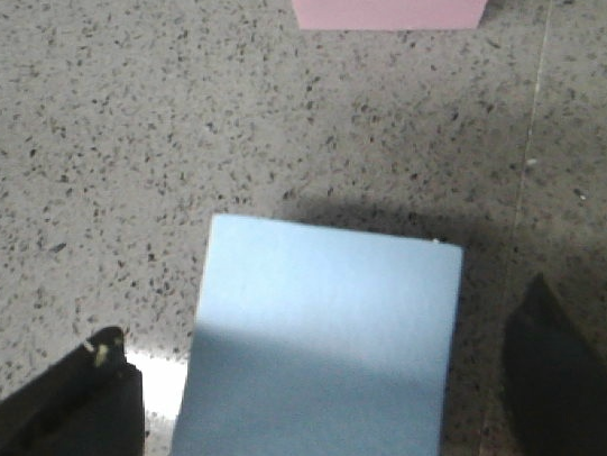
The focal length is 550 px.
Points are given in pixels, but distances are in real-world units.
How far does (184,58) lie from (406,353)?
137 millimetres

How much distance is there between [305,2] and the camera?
17.9 centimetres

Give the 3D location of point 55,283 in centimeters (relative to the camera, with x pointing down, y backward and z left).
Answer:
(2.0, -19.8, 8.8)

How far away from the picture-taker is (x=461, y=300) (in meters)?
0.18

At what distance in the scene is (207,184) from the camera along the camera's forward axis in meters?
0.20

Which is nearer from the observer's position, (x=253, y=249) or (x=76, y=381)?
(x=76, y=381)

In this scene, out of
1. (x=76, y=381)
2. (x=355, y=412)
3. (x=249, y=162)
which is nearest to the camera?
(x=76, y=381)

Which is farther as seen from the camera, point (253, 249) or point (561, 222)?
point (561, 222)

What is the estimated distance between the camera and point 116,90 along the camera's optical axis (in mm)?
204

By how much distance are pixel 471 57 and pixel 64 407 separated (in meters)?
0.16

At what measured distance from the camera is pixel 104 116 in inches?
8.00

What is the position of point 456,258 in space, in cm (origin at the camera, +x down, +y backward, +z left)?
(0.7, -12.2, -3.4)

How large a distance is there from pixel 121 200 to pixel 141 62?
0.05 meters

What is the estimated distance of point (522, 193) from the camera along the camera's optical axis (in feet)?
0.60

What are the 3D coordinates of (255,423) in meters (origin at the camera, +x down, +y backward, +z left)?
(0.043, -0.124, 0.011)

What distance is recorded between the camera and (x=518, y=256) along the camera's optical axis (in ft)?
0.59

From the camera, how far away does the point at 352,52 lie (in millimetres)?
194

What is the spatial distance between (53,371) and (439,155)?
136 mm

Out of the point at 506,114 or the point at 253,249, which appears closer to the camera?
the point at 253,249

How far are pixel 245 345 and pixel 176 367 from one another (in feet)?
0.24

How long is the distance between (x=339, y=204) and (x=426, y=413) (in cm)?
8.5

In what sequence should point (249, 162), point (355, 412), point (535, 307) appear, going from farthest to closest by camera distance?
1. point (249, 162)
2. point (535, 307)
3. point (355, 412)

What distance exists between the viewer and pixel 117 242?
7.75 inches
